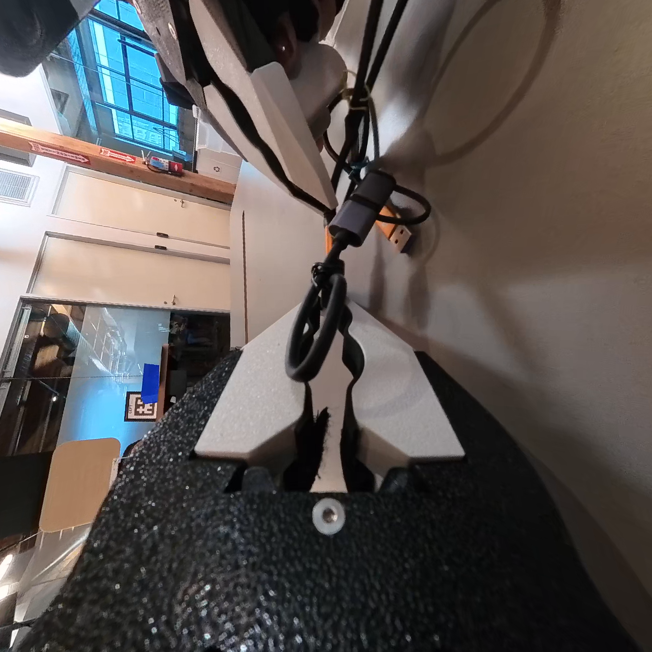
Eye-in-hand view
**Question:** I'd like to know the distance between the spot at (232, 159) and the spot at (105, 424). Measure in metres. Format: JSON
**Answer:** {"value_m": 3.82}

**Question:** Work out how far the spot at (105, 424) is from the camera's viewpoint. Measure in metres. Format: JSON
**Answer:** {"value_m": 3.06}

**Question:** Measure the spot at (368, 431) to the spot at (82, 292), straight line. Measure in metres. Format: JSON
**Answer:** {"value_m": 4.60}

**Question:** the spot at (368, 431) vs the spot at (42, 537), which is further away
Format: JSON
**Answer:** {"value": "spot at (42, 537)"}

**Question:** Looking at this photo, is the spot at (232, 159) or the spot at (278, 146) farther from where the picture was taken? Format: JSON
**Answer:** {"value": "spot at (232, 159)"}

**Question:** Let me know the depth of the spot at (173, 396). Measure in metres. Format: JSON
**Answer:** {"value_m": 1.52}

